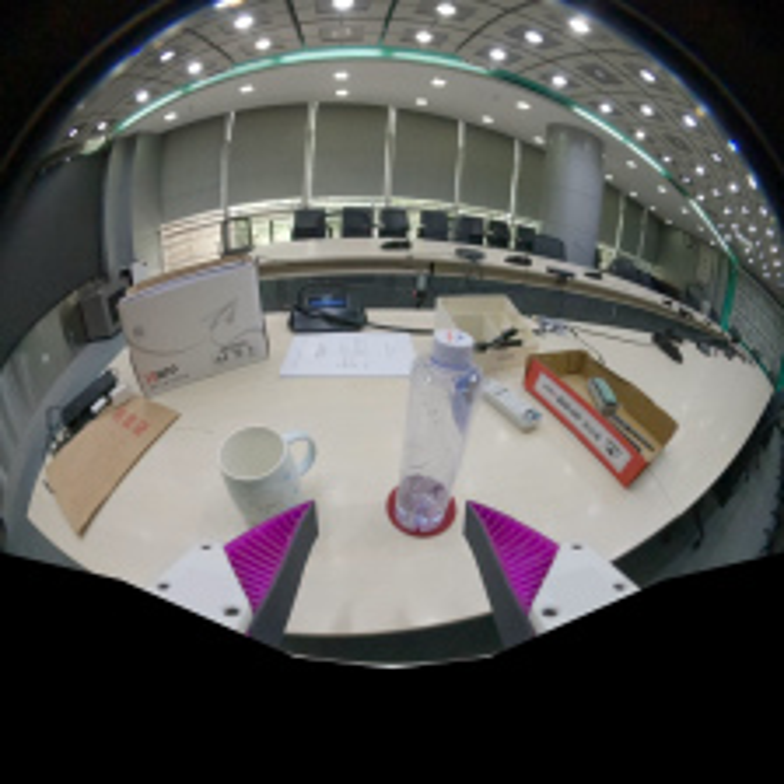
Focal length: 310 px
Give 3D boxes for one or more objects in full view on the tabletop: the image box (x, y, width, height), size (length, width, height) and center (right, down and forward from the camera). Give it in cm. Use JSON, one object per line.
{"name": "white mug", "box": [217, 427, 98, 98], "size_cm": [11.2, 9.3, 10.1], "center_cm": [-14.2, 10.4, 33.1]}

